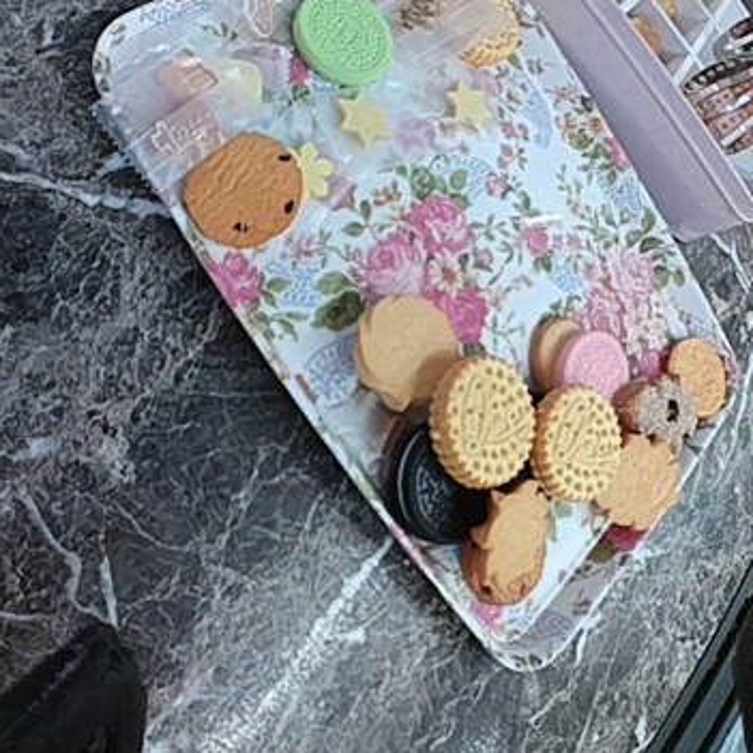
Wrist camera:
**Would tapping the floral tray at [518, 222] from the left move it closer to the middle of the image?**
No

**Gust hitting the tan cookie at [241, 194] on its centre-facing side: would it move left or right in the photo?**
Left

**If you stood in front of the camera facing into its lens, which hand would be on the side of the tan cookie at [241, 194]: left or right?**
Right

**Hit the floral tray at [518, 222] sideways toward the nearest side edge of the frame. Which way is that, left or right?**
Right

